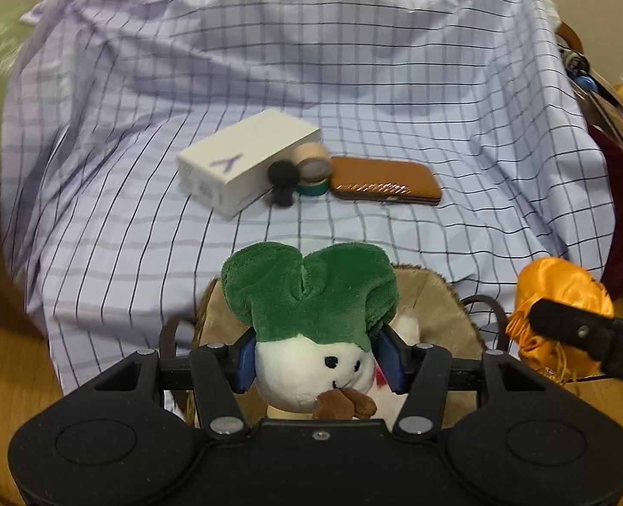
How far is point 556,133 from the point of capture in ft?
1.040

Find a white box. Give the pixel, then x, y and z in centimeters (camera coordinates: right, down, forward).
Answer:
(246, 161), at (-7.3, -10.2, 34.4)

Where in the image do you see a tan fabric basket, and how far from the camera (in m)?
(444, 320), 0.288 m

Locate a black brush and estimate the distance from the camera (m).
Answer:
(282,178), 0.349 m

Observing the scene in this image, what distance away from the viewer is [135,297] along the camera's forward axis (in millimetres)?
288

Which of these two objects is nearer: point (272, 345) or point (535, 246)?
point (272, 345)

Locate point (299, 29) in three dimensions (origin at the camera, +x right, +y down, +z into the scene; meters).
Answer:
(-0.023, -0.388, 0.459)

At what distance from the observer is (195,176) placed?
343 millimetres

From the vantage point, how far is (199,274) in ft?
0.982

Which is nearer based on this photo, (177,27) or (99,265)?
(99,265)

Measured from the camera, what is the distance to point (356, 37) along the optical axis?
0.476m

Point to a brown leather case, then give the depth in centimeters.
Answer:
(388,183), 39.8 centimeters

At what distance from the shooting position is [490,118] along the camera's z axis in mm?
480

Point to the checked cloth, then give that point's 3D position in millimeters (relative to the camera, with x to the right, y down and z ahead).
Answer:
[362,84], at (93, -316, 537)

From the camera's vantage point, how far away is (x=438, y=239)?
1.169 feet

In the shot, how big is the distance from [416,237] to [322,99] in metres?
0.351

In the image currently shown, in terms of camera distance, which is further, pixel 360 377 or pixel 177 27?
pixel 177 27

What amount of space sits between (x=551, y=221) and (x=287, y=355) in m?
0.411

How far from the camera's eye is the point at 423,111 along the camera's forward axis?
21.32 inches

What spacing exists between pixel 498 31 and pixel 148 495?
764mm

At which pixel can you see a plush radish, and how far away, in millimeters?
(310, 320), 115 millimeters

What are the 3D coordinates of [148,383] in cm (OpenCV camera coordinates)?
(-4.4, 3.5, 7.4)

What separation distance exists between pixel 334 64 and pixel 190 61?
0.254 metres
